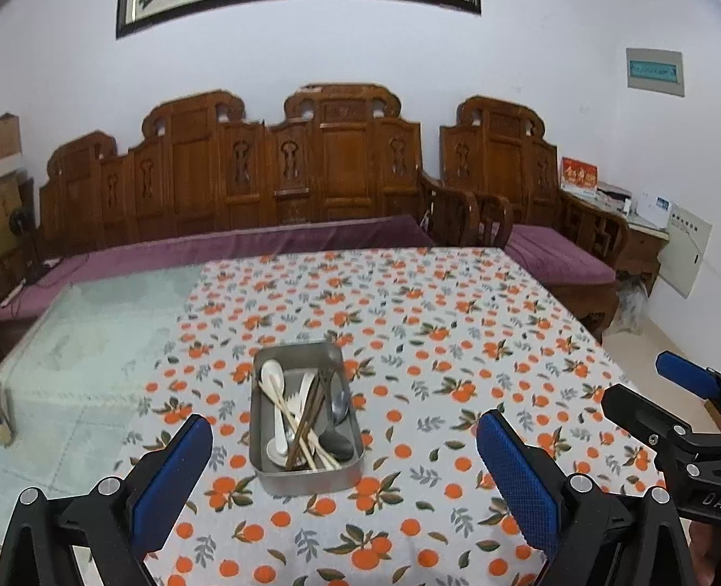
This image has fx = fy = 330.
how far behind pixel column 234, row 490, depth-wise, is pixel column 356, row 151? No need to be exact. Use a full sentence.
Relative to pixel column 234, row 490, pixel column 356, row 151 is further back by 109 centimeters.
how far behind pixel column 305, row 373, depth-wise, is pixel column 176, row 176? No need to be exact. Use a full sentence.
Relative to pixel column 305, row 373, pixel column 176, row 176 is further back by 85 centimeters.
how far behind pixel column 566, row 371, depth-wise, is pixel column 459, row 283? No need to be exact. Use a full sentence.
Relative to pixel column 566, row 371, pixel column 459, row 283 is further back by 26 centimeters.
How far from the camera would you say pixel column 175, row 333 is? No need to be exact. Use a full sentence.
The estimated depth of pixel column 175, row 333 from the camera is 56 centimeters.
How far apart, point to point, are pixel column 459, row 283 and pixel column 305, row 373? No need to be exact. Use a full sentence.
distance from pixel column 459, row 283 to pixel column 305, row 373 is roughly 44 centimeters
